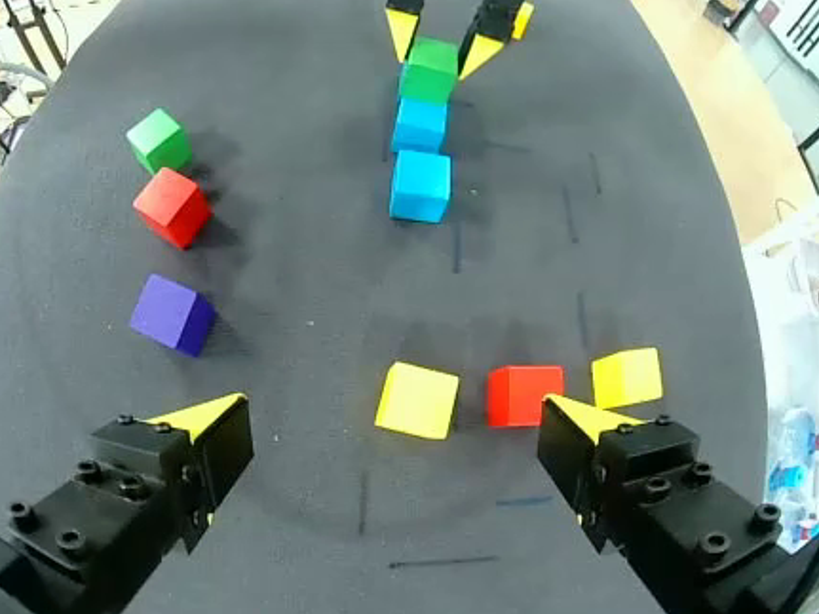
Counting the green cube seen at (x=158, y=139) and the yellow cube seen at (x=420, y=396), how many lie further right in the image than the yellow cube seen at (x=420, y=396): none or one?
=> none
Printed on a clear overhead transparency and flipped over, which side of the yellow cube seen at (x=420, y=396) would the purple cube seen at (x=175, y=316) show up on, right or left?
=> right
Which side of the image is free of the purple cube seen at (x=175, y=316), right or left?
=> right
Right or left: which direction should I push the green cube seen at (x=158, y=139) to close its gap with the photo's centre line?
=> right
